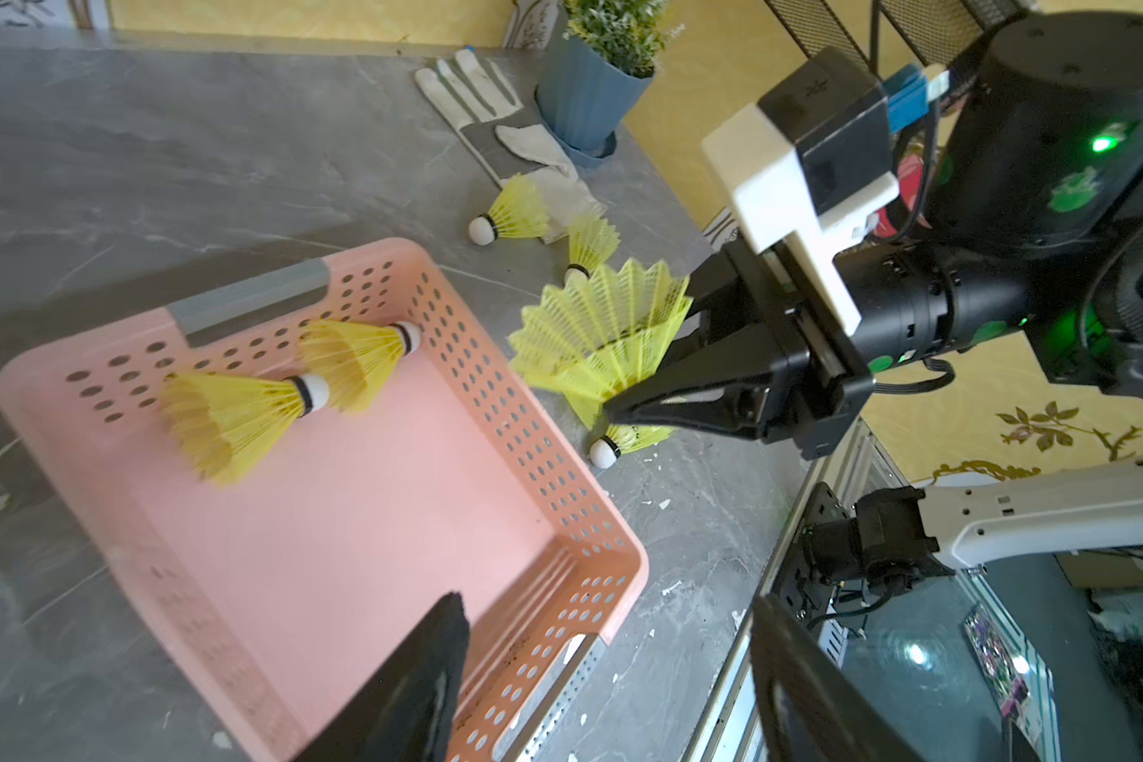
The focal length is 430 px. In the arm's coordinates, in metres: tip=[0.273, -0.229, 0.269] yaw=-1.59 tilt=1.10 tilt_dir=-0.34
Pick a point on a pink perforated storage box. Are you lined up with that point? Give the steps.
Pink perforated storage box: pixel (282, 575)
Spot straight below the gripper: (393, 637)
Error right in the image ≈ -0.072 m
Error up in the image ≈ 0.031 m
Image right, in the arm's axes = (cos(yaw), sin(yaw)) = (cos(-1.59), sin(-1.59)) = (-0.019, -1.000)
Image up, in the arm's axes = (-sin(yaw), cos(yaw)) = (1.000, -0.019)
Move = error right · image right + error up · image up = -0.072 · (-0.019, -1.000) + 0.031 · (1.000, -0.019) = (0.032, 0.071) m
New position = tip + move = (0.273, -0.229) + (0.032, 0.071) = (0.305, -0.158) m
Distance to move = √(0.032² + 0.071²) = 0.078 m
Lined up (within 0.02 m)? 0.078 ≥ 0.02, so no
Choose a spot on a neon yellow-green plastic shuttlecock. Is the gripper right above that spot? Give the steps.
Neon yellow-green plastic shuttlecock: pixel (231, 414)
Spot straight below the gripper: (393, 637)
Error right in the image ≈ -0.118 m
Error up in the image ≈ 0.101 m
Image right, in the arm's axes = (cos(yaw), sin(yaw)) = (cos(-1.59), sin(-1.59)) = (-0.019, -1.000)
Image up, in the arm's axes = (-sin(yaw), cos(yaw)) = (1.000, -0.019)
Move = error right · image right + error up · image up = -0.118 · (-0.019, -1.000) + 0.101 · (1.000, -0.019) = (0.103, 0.116) m
New position = tip + move = (0.273, -0.229) + (0.103, 0.116) = (0.376, -0.113) m
Distance to move = √(0.103² + 0.116²) = 0.155 m
Lined up (within 0.02 m)? 0.155 ≥ 0.02, so no
